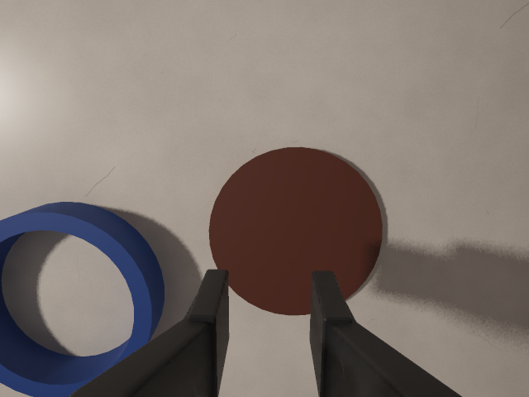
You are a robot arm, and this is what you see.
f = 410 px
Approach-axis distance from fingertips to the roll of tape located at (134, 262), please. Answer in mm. roughly 49 mm
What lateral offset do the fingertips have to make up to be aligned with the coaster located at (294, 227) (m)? 0.012 m to the right
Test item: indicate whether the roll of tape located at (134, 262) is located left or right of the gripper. left
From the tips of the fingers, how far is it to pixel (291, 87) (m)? roughly 0.106 m
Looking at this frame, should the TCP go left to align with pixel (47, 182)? yes
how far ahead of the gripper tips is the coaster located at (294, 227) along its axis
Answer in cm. roughly 7.0 cm
